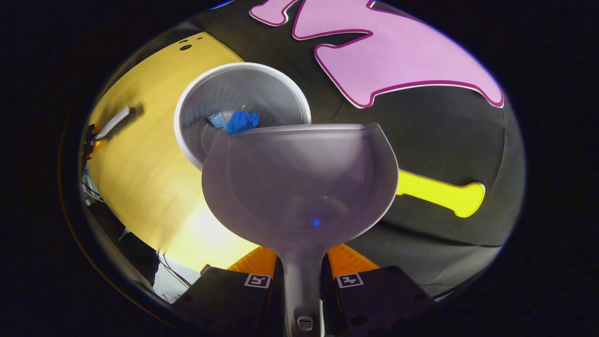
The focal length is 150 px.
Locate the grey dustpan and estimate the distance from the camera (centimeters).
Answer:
[299, 179], 17.2 centimeters

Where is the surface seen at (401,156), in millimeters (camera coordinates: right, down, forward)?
(214, -39, 262)

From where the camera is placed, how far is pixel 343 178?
0.168 meters

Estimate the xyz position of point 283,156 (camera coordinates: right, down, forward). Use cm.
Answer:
(-2.0, -2.2, 17.6)

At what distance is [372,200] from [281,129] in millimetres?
138

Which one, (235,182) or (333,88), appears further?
(333,88)

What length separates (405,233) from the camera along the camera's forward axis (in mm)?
516

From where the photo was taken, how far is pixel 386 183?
0.435 feet

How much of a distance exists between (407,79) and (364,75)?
0.067 meters

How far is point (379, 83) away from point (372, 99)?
0.043 metres

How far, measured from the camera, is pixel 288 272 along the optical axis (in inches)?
3.25

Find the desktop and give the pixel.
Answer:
[140,164]

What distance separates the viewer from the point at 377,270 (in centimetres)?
6.3

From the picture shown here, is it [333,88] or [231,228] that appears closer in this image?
[231,228]

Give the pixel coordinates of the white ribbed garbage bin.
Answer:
[196, 93]

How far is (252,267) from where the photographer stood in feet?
0.263

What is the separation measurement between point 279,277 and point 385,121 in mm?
286

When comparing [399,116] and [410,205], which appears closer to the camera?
[399,116]

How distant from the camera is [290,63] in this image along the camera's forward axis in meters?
0.227

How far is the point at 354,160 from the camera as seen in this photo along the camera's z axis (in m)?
0.171

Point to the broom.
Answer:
(114, 124)
